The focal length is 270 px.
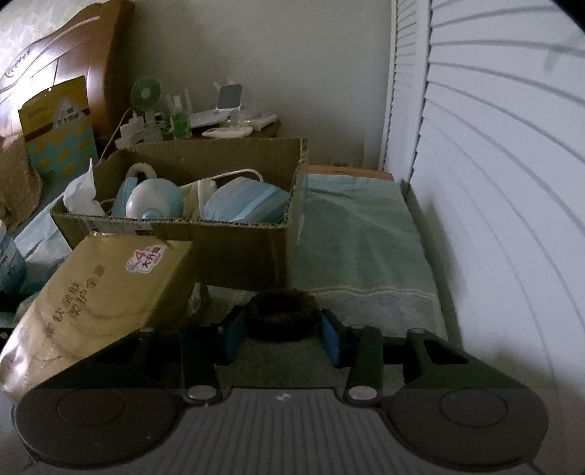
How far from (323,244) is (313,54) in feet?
2.372

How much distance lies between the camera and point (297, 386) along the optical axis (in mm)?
134

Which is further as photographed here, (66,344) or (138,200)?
(138,200)

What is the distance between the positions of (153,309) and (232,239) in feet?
0.210

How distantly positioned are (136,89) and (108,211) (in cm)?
57.8

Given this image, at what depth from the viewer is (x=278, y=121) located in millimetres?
798

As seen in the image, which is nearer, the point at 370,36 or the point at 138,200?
the point at 138,200

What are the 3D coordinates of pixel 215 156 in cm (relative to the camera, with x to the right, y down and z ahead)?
(-7.3, -9.8, 26.9)

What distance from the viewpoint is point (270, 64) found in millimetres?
701

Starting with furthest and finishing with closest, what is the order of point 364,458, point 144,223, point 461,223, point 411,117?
1. point 411,117
2. point 461,223
3. point 144,223
4. point 364,458

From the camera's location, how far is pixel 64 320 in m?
0.103

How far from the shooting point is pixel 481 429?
35mm

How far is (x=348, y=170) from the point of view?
1.151ft

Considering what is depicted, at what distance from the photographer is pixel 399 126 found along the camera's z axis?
56.5 cm

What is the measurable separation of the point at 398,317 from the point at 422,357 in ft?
0.335

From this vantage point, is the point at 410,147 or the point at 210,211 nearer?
the point at 210,211

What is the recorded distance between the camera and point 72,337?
0.316ft

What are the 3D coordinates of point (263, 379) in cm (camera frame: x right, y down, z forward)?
(-1.2, 7.2, 13.9)

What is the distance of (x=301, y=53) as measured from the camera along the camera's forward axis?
2.181 feet

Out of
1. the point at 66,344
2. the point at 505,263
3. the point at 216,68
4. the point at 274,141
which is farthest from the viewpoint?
the point at 216,68

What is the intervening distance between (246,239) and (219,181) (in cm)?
14.8

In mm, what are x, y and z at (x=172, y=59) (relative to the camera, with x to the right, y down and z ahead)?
(-386, -651, 710)

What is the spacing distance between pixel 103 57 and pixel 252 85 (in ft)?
1.726
